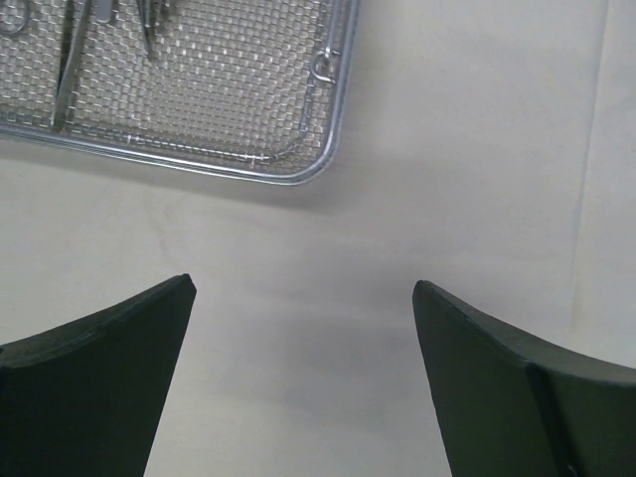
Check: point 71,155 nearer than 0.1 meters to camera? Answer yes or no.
no

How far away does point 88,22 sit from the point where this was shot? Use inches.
10 inches

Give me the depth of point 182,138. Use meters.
0.25 meters

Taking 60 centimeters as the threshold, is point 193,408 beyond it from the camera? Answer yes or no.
no

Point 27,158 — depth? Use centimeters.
25 centimeters

